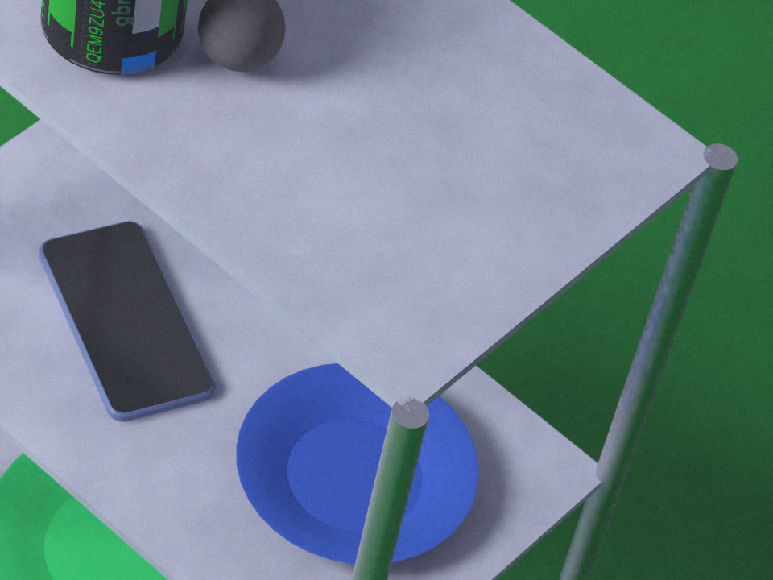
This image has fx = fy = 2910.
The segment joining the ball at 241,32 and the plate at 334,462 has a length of 35 cm.
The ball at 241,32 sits 153 cm from the camera.
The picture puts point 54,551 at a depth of 207 cm.
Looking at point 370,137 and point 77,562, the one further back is point 77,562.
